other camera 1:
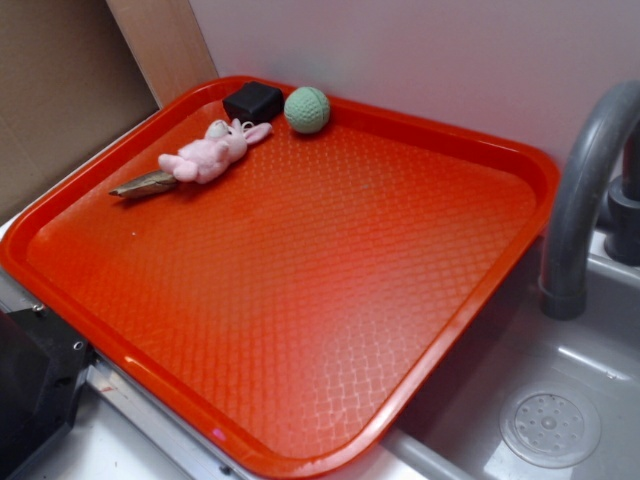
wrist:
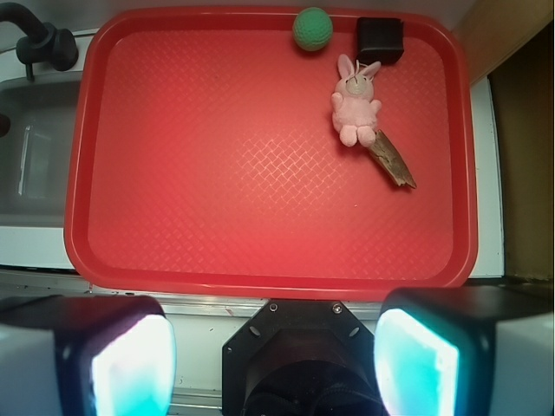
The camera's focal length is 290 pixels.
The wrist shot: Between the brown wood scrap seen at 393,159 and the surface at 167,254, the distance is 241 mm.
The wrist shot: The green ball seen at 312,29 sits 276 mm from the camera.
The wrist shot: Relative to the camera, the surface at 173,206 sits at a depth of 293 mm.
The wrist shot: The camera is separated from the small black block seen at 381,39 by 280 mm.
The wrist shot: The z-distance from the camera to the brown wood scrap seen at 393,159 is 271 mm.
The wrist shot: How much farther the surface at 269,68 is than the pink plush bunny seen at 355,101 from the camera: 41 mm.
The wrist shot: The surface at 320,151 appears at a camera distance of 293 mm.
